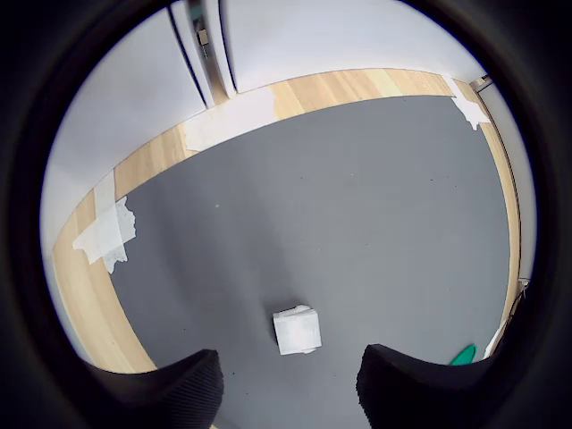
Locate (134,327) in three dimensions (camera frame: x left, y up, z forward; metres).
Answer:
(0.114, -0.078, 0.128)

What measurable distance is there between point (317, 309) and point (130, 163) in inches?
6.30

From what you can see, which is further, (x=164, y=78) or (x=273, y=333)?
(x=273, y=333)

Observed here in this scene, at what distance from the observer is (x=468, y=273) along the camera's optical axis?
15.0 cm

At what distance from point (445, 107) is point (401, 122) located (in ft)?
0.259

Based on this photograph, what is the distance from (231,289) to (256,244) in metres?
0.030

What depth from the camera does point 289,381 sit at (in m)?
0.134

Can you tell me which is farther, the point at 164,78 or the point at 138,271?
the point at 138,271

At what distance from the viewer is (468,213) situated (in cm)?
15.3

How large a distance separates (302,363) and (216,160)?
0.137m

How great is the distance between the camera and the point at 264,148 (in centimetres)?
14.4

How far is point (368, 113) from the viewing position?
0.496ft

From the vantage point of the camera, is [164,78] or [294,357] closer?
[164,78]

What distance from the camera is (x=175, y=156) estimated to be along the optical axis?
0.140 metres

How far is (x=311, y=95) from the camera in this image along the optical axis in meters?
0.150

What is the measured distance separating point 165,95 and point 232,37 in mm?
49

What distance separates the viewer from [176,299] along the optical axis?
13.4 cm

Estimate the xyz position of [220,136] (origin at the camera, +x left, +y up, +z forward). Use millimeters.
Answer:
(42, 53, 143)

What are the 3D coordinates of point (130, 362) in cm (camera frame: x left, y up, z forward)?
(14.0, -12.5, 12.4)

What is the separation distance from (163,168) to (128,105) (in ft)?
0.201

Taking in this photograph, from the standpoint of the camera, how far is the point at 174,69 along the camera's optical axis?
8.1 centimetres
